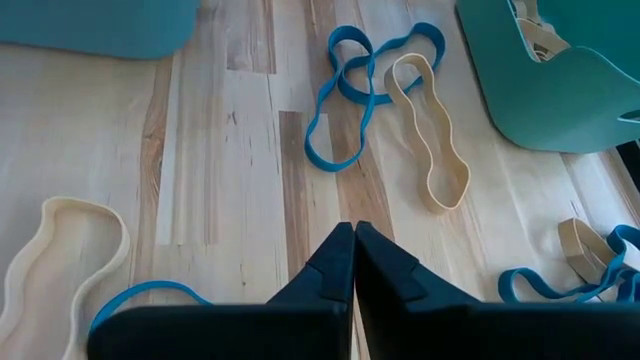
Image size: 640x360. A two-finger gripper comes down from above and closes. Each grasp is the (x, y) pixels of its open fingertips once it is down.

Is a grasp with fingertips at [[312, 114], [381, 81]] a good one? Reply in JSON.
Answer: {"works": false, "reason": "slips"}

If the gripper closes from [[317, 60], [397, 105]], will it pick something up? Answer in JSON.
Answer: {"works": false, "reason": "blocked"}

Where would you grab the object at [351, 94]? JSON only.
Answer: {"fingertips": [[308, 72], [389, 120]]}

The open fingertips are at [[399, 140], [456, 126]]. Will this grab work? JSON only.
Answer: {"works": true}

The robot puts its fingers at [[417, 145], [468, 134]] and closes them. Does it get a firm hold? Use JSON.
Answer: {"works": false, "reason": "blocked"}

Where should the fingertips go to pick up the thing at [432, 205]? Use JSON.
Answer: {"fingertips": [[401, 139], [453, 125]]}

